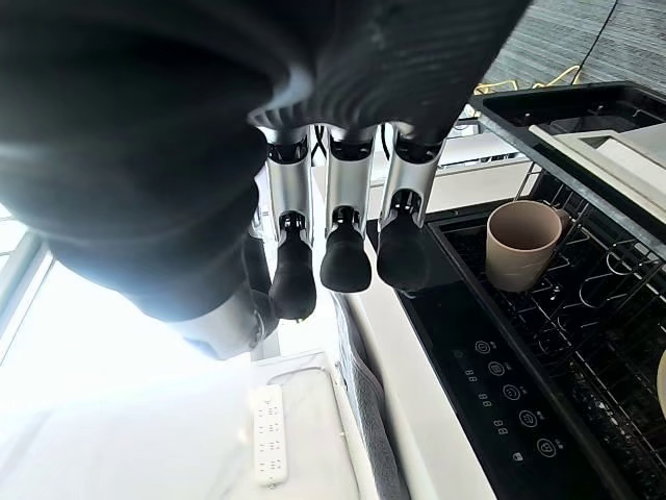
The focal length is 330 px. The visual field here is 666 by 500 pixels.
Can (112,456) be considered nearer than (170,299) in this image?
No

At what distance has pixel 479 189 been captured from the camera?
554mm

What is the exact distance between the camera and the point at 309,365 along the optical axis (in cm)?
90.7

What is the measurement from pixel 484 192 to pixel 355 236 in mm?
504

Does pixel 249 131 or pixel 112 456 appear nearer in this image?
pixel 249 131

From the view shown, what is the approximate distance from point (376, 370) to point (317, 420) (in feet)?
1.788

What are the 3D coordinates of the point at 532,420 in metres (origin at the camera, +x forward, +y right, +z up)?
(0.308, 0.201, -0.140)

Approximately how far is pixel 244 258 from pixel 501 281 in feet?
1.495

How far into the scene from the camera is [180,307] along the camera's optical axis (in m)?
0.071

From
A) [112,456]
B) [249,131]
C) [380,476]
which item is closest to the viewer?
[249,131]

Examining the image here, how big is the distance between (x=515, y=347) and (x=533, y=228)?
0.165 meters

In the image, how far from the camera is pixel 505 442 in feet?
0.937

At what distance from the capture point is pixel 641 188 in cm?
24.4

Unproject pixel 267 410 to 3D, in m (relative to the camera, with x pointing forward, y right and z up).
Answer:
(0.808, -0.116, -0.346)

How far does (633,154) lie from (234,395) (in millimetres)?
871

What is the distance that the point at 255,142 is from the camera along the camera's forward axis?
6.3cm

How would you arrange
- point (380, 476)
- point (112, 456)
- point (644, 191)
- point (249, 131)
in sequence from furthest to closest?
point (112, 456) > point (380, 476) > point (644, 191) > point (249, 131)

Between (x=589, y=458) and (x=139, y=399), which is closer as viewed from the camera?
(x=589, y=458)

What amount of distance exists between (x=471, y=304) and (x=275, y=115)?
38.0cm

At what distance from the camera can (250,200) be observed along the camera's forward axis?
0.232 ft

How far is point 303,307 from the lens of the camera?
0.110 m

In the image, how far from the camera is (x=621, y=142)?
293mm

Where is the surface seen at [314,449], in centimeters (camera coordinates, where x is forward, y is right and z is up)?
(76.3, -0.2, -41.4)
